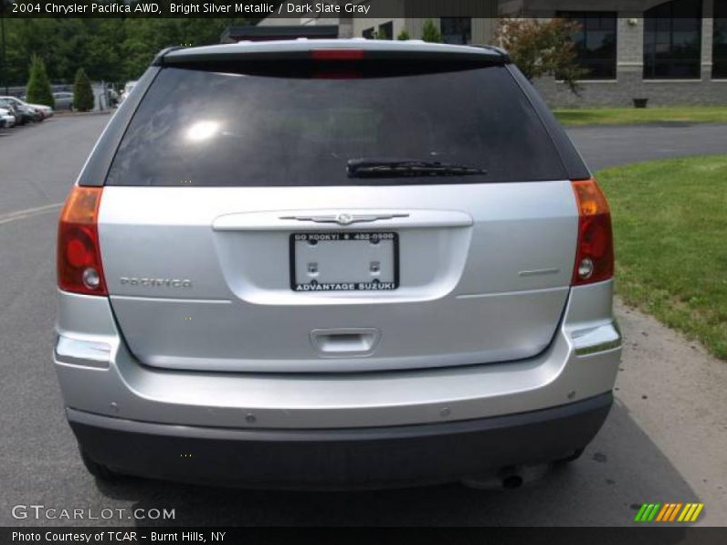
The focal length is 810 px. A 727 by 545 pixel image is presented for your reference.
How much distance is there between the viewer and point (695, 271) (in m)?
6.68

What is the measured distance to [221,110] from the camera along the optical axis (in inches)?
112

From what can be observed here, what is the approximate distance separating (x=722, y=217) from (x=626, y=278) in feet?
8.87

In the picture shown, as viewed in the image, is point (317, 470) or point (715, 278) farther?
point (715, 278)

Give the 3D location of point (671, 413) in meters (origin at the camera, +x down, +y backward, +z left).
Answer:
(0.76, -4.38, -1.67)

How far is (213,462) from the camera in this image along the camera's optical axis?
263 cm

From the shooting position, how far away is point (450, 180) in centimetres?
273

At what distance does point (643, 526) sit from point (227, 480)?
67.8 inches

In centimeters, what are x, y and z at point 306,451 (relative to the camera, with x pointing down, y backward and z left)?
(57, -258, 18)

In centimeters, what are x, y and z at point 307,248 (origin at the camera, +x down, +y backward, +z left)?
(-8, -263, 18)

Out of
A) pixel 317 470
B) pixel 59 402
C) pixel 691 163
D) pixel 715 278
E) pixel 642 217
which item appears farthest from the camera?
pixel 691 163

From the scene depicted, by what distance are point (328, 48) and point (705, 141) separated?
21.8 meters

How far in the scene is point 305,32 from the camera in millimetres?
7878

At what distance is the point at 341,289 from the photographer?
2.65 meters

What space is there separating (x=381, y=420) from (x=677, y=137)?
24001mm

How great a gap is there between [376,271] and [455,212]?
33cm

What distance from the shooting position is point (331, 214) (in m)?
2.61

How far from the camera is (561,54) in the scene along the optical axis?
33932mm

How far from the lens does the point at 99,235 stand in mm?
2709

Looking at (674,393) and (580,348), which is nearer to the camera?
(580,348)

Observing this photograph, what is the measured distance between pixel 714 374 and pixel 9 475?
3916 mm

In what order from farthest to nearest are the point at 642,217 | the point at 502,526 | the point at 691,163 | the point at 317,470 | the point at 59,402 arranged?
the point at 691,163 > the point at 642,217 > the point at 59,402 > the point at 502,526 > the point at 317,470

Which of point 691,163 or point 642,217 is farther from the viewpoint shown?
point 691,163
